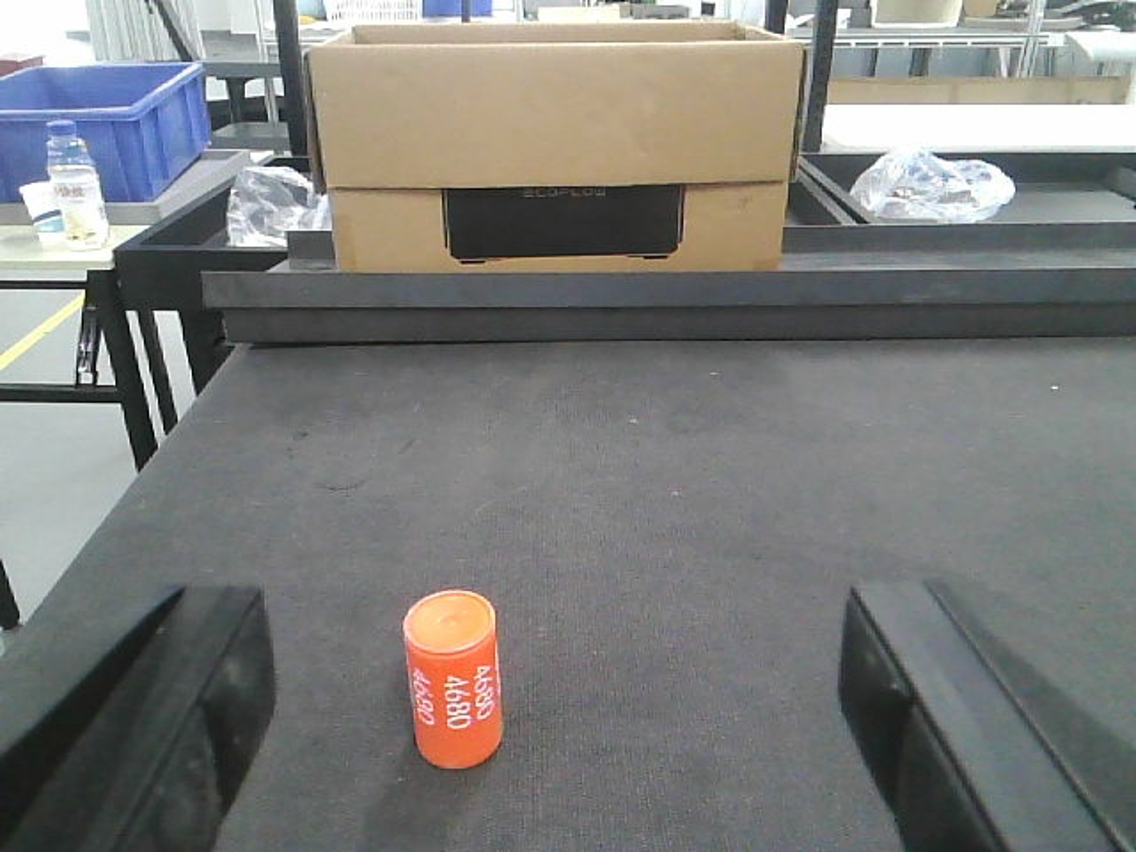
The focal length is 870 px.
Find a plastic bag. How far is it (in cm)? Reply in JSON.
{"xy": [909, 185], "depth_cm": 158.9}
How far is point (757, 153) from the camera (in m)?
0.85
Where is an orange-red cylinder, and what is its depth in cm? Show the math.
Pixel: (451, 625)
Edge pixels: (446, 592), (460, 767)
Size in the image = sqrt((460 - 446)**2 + (767 - 592)**2) = 176 px
Real size ~ 8.6 cm
Distance from the camera = focal length * real size / size in the image = 870 * 8.6 / 176 = 42.5 cm
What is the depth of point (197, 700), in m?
0.09
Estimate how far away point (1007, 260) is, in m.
1.10
